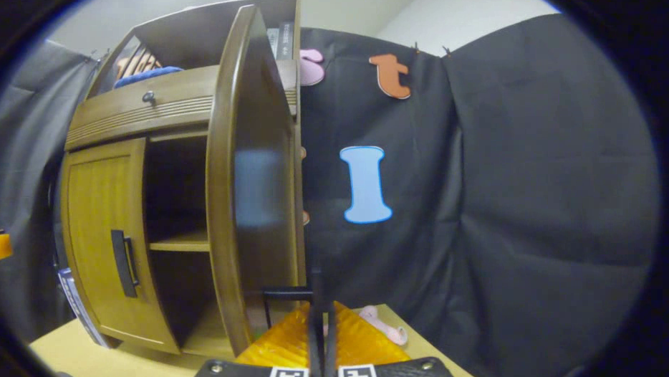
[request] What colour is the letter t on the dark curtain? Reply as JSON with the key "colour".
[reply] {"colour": "orange"}
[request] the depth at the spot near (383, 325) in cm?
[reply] Around 47.9 cm.
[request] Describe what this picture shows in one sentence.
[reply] A fisheye view from a gripper shows a wooden cabinet with an open door, next to a black curtain with colourful letter shapes on it.
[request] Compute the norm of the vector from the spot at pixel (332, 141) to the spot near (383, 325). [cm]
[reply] Approximately 71.0 cm.
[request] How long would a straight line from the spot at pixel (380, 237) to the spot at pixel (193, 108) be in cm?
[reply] Around 76.4 cm, point to point.
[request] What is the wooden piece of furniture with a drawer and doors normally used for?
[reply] It is normally used for storing things.
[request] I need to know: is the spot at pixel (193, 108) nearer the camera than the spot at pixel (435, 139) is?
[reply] yes
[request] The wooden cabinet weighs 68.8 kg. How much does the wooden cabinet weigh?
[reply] 68.8 kg
